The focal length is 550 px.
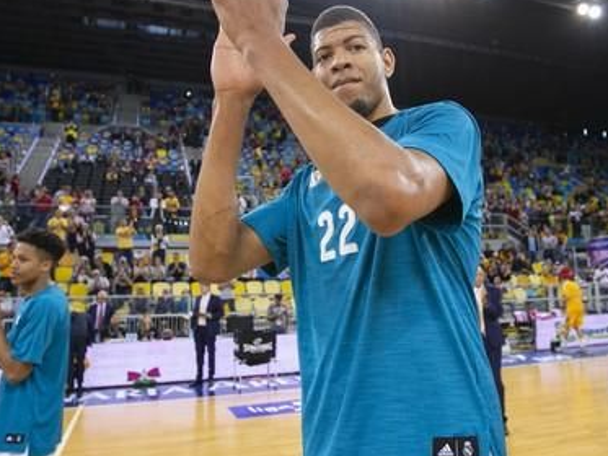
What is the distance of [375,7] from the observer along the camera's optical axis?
18.8m

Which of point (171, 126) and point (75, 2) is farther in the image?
point (171, 126)

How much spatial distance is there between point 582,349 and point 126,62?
20730mm

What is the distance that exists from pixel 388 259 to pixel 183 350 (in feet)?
36.2

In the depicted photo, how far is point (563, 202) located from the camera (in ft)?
76.9

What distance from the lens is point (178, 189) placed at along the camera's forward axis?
17.8 metres

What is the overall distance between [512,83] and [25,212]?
2174cm

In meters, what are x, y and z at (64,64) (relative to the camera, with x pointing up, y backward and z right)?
(7.09, -24.31, -10.22)

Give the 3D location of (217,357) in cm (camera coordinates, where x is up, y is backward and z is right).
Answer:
(-267, -1189, -176)

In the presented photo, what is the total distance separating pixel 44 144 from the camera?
20421mm

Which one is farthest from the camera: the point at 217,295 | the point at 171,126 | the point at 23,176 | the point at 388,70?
the point at 171,126

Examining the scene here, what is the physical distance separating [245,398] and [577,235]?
1541cm

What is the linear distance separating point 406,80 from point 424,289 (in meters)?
25.6

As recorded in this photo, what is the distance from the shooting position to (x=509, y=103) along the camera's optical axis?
93.3 feet

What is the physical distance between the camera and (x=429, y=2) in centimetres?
1834

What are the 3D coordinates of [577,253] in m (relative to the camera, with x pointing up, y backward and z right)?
(-0.87, -18.80, 9.63)

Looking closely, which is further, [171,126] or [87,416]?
[171,126]

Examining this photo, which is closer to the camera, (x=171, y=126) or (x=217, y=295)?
(x=217, y=295)

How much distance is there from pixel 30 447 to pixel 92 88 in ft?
77.6

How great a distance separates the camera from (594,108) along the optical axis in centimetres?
2898

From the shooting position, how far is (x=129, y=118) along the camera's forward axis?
77.1ft

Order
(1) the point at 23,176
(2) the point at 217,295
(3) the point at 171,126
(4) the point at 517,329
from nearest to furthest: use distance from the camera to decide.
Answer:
(2) the point at 217,295 → (4) the point at 517,329 → (1) the point at 23,176 → (3) the point at 171,126

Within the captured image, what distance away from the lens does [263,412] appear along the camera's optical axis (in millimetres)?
8416
